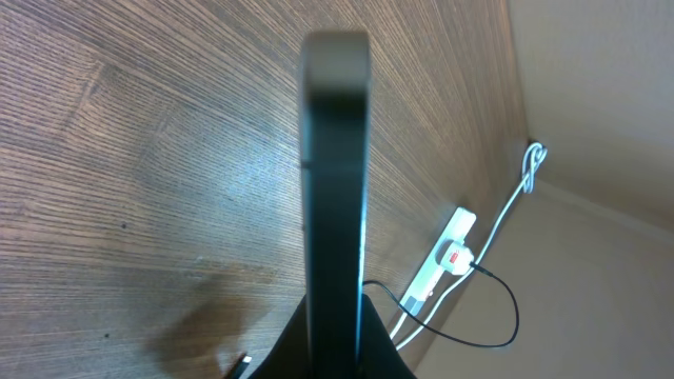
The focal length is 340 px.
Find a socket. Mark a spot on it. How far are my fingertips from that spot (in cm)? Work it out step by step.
Where the fingertips would meet: pixel (334, 311), depth ≈ 9.5 cm
Socket: pixel (461, 221), depth ≈ 58.6 cm
Ahead = object depth - fingertip depth = 58.6 - 9.5 = 49.1 cm
Right of the fingertips ≈ 21.4 cm
Down from the fingertips ≈ 1.9 cm
Straight-line distance = √(ahead² + right² + down²) = √(49.1² + 21.4² + 1.9²) = 53.6 cm
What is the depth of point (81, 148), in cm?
16.3
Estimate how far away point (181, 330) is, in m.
0.259
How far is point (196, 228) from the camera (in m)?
0.229
